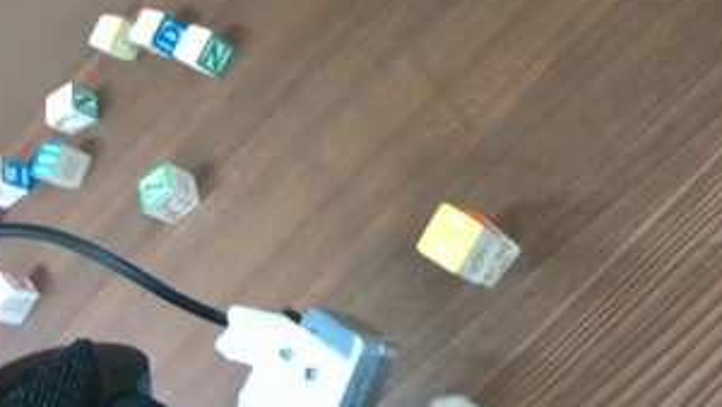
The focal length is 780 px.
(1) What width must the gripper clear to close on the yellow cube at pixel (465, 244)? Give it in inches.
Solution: 1.3 inches
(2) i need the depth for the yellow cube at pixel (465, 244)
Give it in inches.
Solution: 16.5 inches
